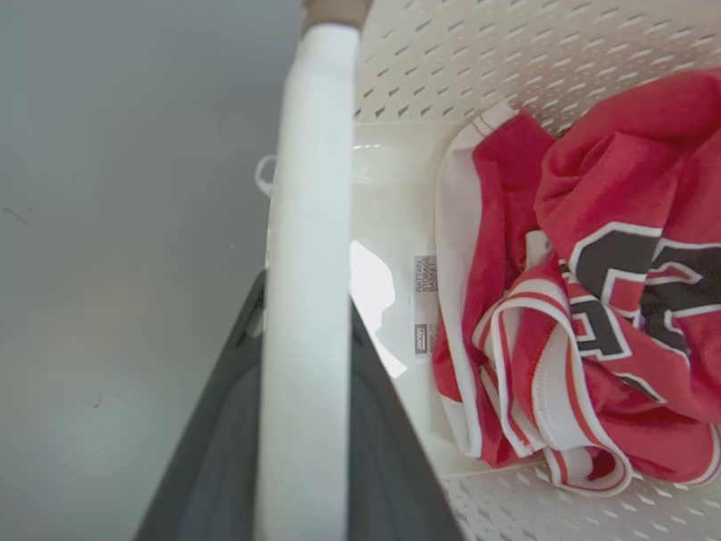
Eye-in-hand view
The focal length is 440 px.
Comparing the wall at pixel (517,29) with the small printed label at pixel (425,303), the nearer to the camera is the wall.
In camera coordinates, the surface at (68,410) has a depth of 21 cm.
Between the surface at (473,438) and the surface at (697,155), the nearer to the camera turns out to be the surface at (697,155).
From the lens, the surface at (585,385) is about 19 cm away.
From where the picture was taken, the surface at (455,127) is about 23 cm away.
The camera is separated from the surface at (541,249) by 21 cm.
The surface at (458,218) has a depth from the camera of 23 cm.
